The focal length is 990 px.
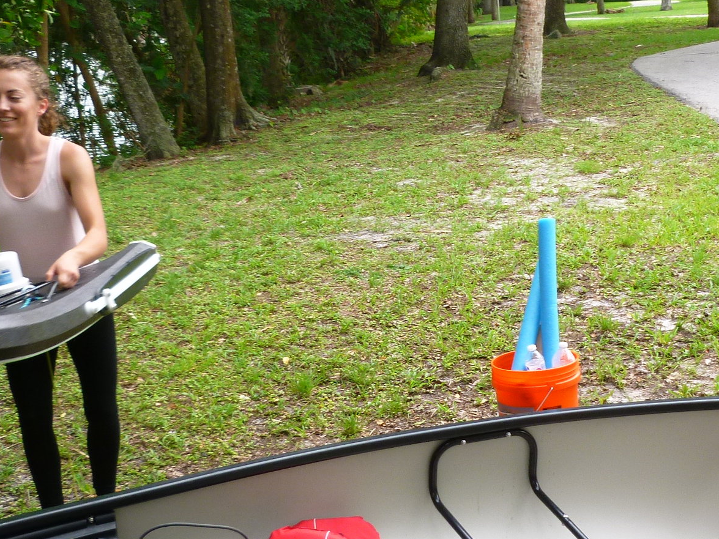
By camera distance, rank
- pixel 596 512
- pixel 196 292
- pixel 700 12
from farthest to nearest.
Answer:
pixel 700 12, pixel 196 292, pixel 596 512

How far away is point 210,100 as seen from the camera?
49.8ft

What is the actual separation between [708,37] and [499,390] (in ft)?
70.3

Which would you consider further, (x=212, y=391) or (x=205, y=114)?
(x=205, y=114)

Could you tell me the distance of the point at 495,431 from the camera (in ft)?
11.7

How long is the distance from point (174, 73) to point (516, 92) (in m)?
6.85

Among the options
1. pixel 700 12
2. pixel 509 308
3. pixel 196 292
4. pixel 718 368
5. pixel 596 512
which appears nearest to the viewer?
pixel 596 512

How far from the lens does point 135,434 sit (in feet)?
17.3

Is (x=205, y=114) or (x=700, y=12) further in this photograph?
(x=700, y=12)

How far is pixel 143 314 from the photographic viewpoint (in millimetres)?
7168

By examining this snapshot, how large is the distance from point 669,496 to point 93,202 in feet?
7.89

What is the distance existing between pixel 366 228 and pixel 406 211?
0.54m

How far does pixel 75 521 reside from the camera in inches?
123

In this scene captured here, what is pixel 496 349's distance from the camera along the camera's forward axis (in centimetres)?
577

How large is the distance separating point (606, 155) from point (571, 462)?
7.40 m

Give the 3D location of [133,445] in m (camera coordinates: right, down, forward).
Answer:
(-1.14, 0.91, 5.16)

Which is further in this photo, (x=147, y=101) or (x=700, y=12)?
(x=700, y=12)

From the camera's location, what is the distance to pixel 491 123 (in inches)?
520

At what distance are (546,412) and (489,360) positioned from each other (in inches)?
82.2

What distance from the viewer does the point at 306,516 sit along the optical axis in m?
3.46

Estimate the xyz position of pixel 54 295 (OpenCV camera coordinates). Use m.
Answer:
(-0.98, 0.09, 3.30)

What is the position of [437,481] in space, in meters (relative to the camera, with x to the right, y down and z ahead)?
(0.29, 0.78, 3.59)

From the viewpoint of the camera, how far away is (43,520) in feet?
10.0
